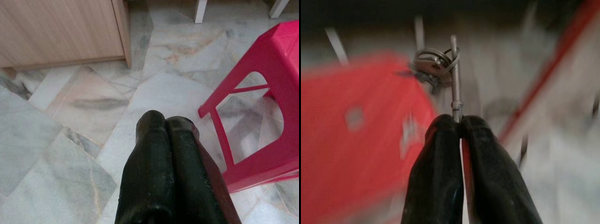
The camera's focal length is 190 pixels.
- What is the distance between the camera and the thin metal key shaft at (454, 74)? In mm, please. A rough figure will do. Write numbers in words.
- one hundred six millimetres
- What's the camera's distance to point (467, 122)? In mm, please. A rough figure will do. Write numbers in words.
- eighty-six millimetres
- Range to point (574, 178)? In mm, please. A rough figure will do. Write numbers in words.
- seven hundred ninety-two millimetres
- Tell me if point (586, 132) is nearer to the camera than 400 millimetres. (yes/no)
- no
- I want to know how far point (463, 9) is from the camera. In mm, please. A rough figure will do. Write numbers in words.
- eight hundred sixty-nine millimetres
